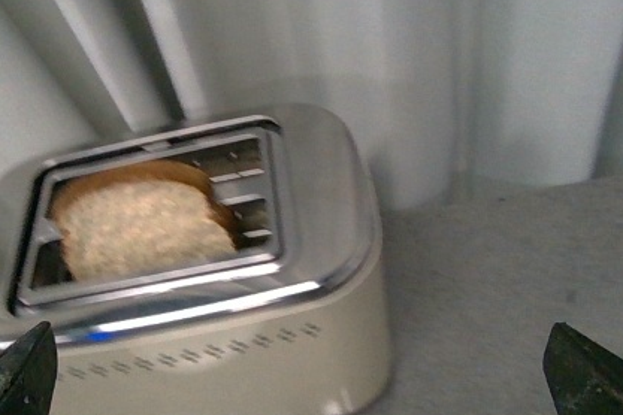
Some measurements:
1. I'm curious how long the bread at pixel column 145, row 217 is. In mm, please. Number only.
92
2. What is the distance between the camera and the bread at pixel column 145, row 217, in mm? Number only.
327
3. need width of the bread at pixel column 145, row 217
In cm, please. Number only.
6.0
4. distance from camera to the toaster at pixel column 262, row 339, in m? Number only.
0.317
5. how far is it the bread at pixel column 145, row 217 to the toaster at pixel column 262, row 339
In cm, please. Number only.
9.2
